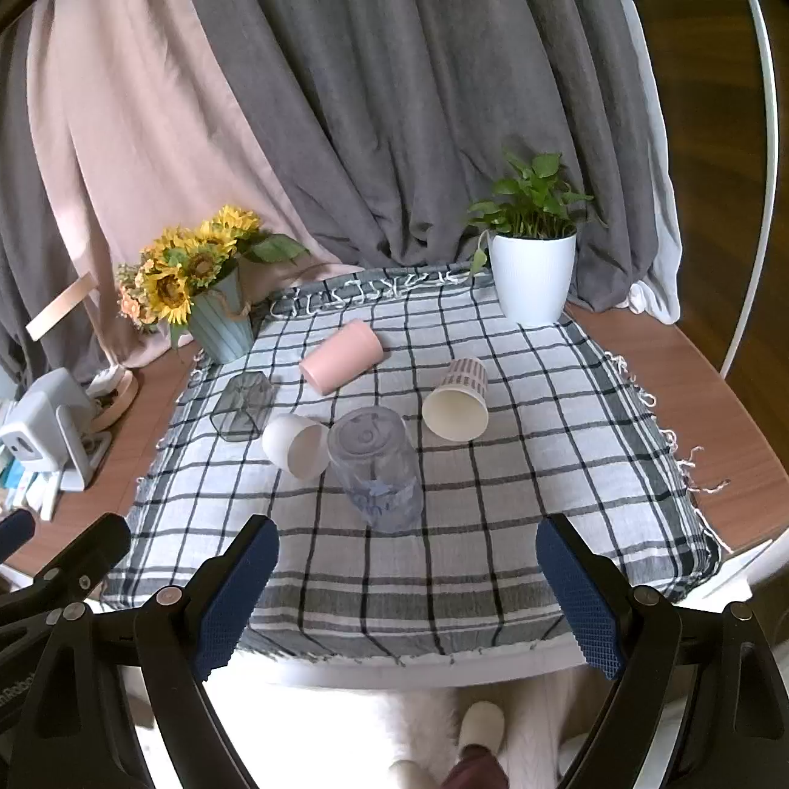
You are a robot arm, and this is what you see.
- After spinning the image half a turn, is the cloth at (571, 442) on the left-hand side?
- Yes
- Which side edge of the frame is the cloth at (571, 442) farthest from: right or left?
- Left
